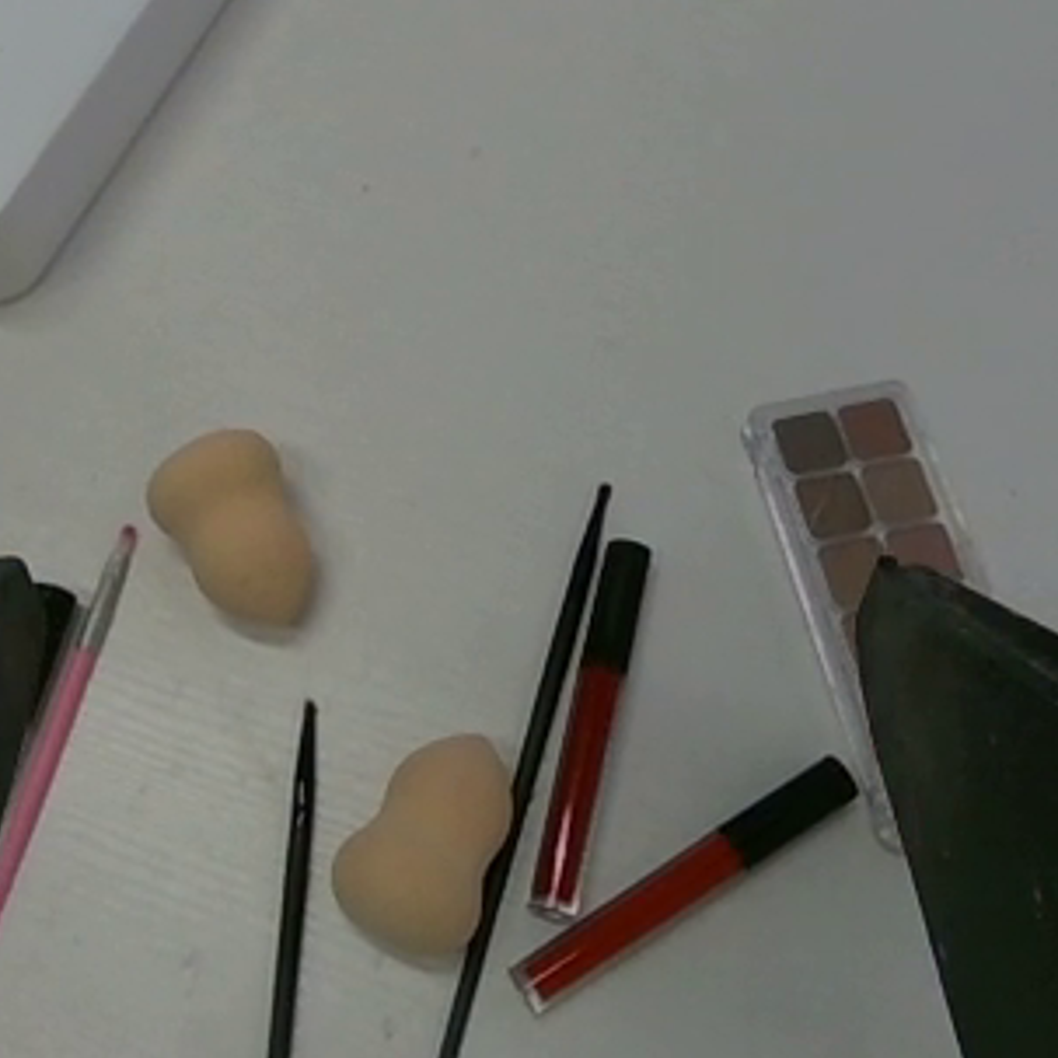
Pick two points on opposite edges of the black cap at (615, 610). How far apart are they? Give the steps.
Real span ≈ 3.5 cm
Edge pixels: (604, 665), (629, 542)
Span in pixels = sqrt((629 - 604)^2 + (665 - 542)^2) = 126 px
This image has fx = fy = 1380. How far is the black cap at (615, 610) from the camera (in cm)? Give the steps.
Depth = focal length * real span / span in pixels = 1380 * 3.5 / 126 = 38.3 cm
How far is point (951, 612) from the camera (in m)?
0.122
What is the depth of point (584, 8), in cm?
48.6
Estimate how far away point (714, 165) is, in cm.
45.6
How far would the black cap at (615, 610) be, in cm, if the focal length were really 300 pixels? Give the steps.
Depth = focal length * real span / span in pixels = 300 * 3.5 / 126 = 8.3 cm
